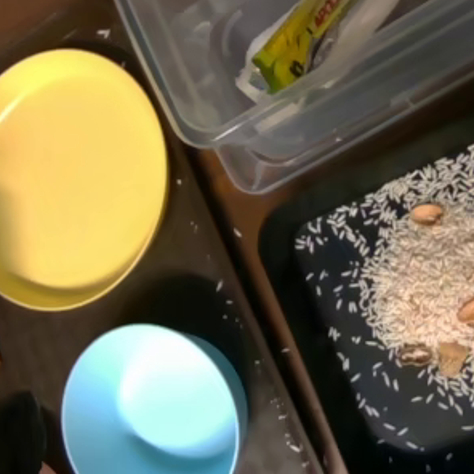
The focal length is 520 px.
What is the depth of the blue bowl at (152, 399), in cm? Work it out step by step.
Physical span ≈ 11.8 cm
Edges: (63, 402), (239, 450)
Span in pixels = √((239 - 63)² + (450 - 402)²) = 182 px
Distance from the camera = focal length · physical span / span in pixels = 520 · 11.8 / 182 = 33.7 cm
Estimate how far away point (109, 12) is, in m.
0.377
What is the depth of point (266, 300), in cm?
33.6
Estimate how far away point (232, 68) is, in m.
0.344
